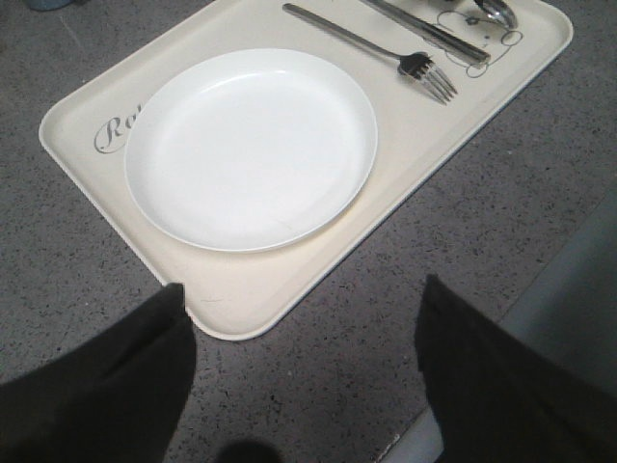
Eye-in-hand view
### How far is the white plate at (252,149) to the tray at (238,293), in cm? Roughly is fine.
12 centimeters

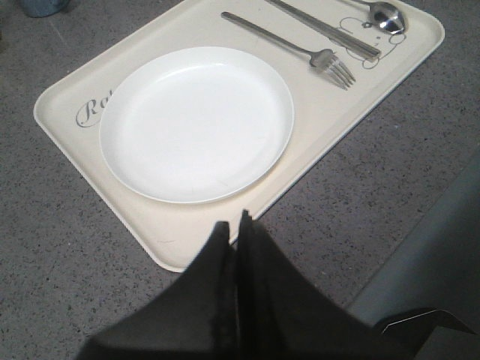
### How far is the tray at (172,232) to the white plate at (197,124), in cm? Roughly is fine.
11 centimeters

